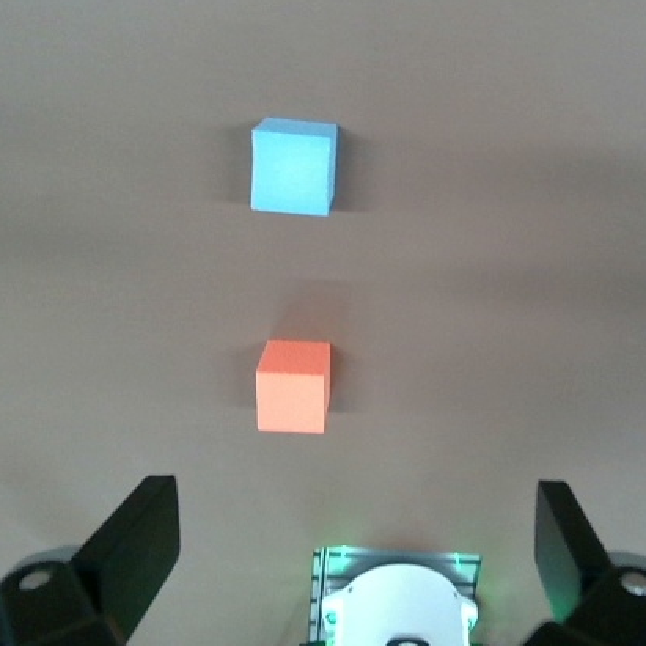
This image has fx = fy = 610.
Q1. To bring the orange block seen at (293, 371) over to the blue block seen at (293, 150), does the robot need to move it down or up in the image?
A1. Up.

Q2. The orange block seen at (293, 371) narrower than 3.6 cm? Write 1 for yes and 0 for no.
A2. 0

